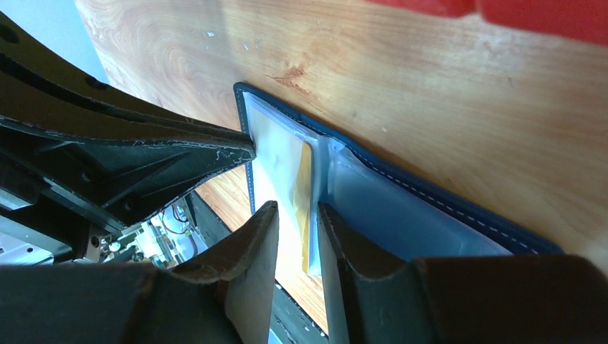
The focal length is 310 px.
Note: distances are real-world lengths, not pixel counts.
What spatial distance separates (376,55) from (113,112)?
115 millimetres

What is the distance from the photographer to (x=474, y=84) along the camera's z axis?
76mm

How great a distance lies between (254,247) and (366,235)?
5.7 centimetres

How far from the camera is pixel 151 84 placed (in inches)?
13.35

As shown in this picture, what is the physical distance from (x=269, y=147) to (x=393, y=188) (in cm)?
7.4

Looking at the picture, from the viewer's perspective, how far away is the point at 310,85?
0.126 m

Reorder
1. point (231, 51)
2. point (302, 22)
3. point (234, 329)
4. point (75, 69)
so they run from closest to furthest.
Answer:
point (234, 329), point (302, 22), point (75, 69), point (231, 51)

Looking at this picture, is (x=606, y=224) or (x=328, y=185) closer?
(x=606, y=224)

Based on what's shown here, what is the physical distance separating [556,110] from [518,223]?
0.106 ft

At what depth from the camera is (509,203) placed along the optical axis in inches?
3.22

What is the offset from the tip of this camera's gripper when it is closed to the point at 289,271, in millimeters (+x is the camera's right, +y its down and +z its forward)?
(-3, 64, 98)

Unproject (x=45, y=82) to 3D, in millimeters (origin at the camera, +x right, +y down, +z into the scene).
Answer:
(-100, -35, 119)

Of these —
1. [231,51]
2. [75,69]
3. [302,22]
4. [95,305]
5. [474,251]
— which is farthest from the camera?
[231,51]

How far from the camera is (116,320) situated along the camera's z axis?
0.099 feet

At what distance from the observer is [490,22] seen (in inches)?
2.67

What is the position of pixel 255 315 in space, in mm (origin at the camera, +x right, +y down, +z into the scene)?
(-11, 35, 73)

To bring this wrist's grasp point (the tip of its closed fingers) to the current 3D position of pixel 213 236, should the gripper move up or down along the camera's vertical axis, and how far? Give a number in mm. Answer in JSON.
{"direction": "down", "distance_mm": 71}

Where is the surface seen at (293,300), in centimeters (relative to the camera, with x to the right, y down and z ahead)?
(-0.6, 11.5, 27.0)

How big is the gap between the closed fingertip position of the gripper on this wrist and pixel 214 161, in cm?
5.0

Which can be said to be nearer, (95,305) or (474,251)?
(95,305)

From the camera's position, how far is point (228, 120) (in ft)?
0.688

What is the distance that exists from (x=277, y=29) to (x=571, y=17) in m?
0.097

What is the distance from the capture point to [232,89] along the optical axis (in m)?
0.184

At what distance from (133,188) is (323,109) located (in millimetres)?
103

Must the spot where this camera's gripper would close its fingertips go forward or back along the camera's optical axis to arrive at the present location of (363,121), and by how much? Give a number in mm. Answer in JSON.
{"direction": "back", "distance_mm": 38}

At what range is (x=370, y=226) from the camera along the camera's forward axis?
124 millimetres
